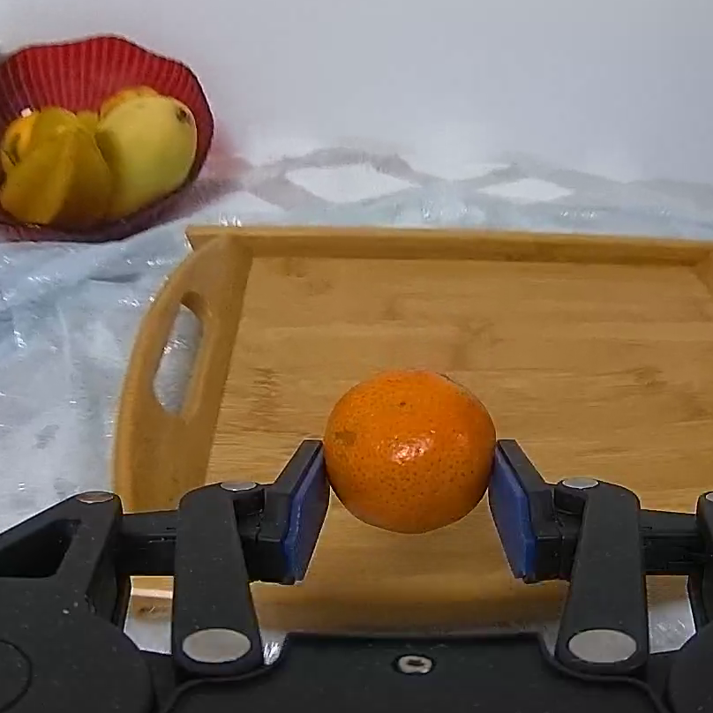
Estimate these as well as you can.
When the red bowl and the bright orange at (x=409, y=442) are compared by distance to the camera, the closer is the bright orange.
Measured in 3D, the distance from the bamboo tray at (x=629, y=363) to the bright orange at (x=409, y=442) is 243 millimeters.
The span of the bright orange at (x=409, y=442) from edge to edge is 36 millimeters.
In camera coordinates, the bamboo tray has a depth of 342 millimeters.
